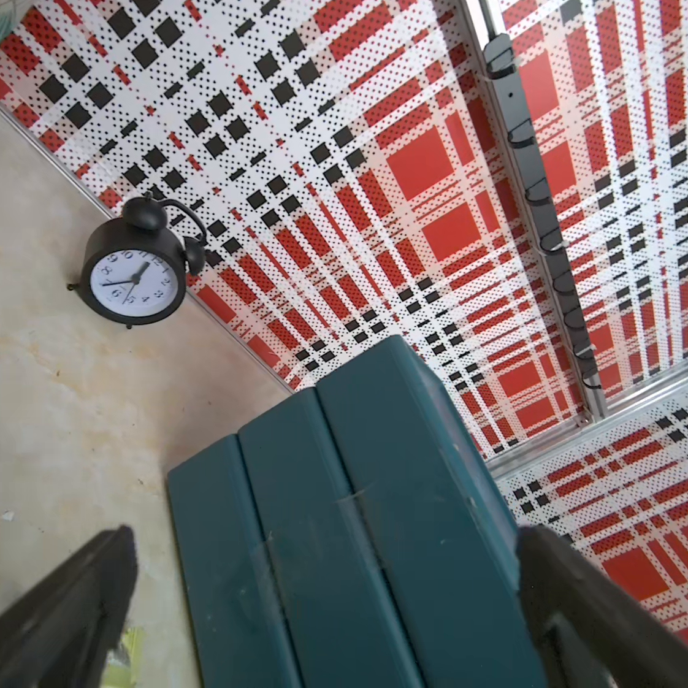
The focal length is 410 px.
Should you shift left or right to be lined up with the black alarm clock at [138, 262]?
Left.

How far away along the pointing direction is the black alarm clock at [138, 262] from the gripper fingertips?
0.277 metres along the approach axis.

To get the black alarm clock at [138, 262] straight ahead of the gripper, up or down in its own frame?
It's down.

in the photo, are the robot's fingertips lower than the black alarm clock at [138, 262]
Yes.

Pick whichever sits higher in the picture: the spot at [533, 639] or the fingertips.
The fingertips are higher in the picture.

